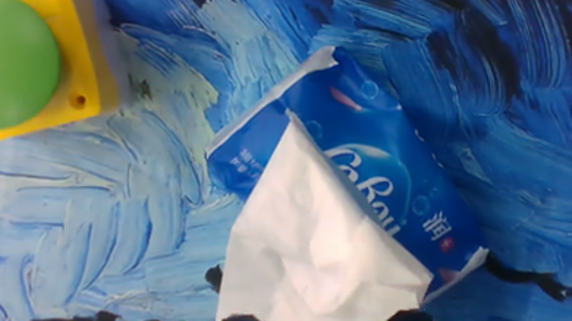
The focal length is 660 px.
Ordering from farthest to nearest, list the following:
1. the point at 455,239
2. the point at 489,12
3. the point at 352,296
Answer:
the point at 489,12 > the point at 455,239 > the point at 352,296

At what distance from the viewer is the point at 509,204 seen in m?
0.385

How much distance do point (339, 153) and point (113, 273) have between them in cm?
15.6

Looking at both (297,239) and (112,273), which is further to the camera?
(112,273)

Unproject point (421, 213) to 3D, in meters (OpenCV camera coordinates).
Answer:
(0.070, 0.027, 0.339)

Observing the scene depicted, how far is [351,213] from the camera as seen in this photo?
320 mm

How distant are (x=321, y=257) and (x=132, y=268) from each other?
0.123 m

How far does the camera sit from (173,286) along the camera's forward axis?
1.292ft

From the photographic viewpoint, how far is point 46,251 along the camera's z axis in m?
0.393

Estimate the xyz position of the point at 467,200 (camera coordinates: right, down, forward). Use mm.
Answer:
(107, 23, 385)

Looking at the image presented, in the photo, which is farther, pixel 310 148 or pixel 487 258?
pixel 487 258

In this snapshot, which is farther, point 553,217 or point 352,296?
point 553,217

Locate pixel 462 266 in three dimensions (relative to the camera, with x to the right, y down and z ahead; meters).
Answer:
(0.094, 0.056, 0.349)

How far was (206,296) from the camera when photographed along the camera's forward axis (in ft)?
1.294

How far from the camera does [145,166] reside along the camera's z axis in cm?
38.5

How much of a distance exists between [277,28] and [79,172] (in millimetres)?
138

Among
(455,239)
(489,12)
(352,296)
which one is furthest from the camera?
(489,12)

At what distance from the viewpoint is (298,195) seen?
12.87 inches

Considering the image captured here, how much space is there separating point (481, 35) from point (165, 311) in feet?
0.798

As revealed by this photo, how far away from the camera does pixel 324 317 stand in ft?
1.133

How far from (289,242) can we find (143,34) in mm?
144

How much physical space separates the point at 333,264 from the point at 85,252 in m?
0.152

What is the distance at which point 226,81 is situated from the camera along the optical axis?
37.9 cm
